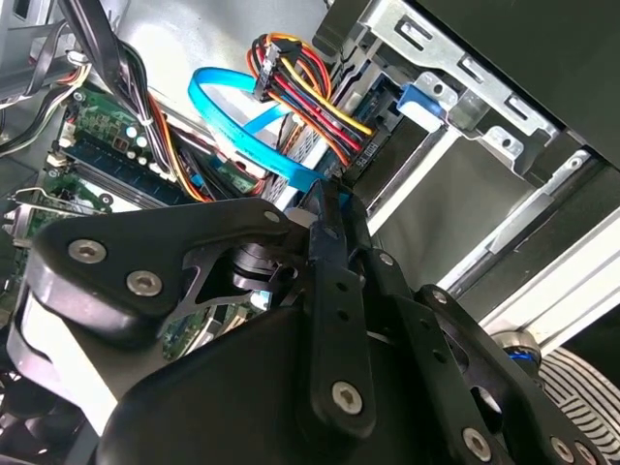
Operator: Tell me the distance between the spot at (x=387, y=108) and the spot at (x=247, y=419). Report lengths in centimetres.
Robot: About 12.3 centimetres.
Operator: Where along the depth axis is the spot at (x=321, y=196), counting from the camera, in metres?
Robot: It's about 0.136 metres away.
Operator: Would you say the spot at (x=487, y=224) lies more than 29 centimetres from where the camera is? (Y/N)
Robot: N
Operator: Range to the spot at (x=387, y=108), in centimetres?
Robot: Looks like 14.8 centimetres.
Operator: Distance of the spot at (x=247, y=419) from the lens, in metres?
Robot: It's about 0.061 metres away.
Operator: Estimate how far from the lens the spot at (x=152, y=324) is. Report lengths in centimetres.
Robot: I'd estimate 6.8 centimetres.
